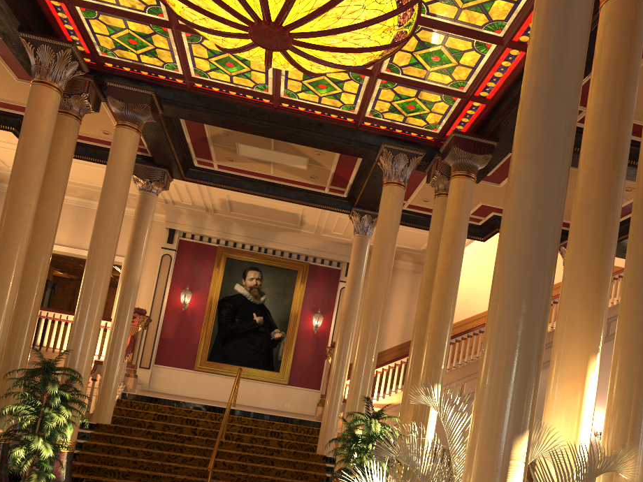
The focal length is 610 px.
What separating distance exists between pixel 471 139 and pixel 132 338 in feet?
26.2

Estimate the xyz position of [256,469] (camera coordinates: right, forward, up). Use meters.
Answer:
(-1.15, 10.59, -4.10)

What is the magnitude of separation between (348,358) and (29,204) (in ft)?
20.6

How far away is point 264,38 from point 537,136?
400 centimetres

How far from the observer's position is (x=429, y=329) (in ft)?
26.7

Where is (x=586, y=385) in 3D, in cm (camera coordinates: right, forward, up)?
(187, 404, -99)

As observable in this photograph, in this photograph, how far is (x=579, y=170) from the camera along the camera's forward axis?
463 cm

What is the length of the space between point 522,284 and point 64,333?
21.1 meters

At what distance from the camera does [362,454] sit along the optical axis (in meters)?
7.81

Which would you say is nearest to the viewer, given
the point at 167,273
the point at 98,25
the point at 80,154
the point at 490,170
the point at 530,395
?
the point at 530,395

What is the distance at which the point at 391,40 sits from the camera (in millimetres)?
7051

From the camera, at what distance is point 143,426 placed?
11432 millimetres

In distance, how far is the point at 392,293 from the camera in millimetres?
17533

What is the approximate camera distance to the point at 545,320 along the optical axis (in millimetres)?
3309

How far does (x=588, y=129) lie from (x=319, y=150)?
664 cm

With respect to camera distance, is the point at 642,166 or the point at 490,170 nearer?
the point at 642,166

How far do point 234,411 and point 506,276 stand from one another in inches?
398

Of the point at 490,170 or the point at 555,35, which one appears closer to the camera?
the point at 555,35

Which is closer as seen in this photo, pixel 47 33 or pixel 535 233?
pixel 535 233

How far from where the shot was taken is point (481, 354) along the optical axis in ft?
11.1

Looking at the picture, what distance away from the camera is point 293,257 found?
17320 mm

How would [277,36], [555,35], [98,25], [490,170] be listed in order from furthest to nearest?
[490,170]
[98,25]
[277,36]
[555,35]

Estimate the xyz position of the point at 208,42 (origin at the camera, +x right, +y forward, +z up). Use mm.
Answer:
(-1431, 8348, 2432)
